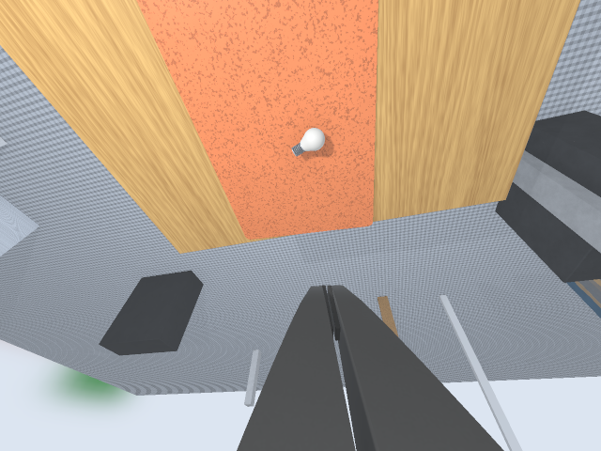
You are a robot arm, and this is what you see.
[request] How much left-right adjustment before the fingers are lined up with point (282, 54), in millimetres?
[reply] 30 to the left
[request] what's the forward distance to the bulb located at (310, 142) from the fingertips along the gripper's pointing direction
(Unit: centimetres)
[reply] 22.3
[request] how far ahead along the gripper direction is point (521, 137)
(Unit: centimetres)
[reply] 24.1
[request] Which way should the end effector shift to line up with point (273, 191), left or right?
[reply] left
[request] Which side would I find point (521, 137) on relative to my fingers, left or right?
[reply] right
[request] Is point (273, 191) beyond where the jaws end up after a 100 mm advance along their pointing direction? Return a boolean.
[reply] true
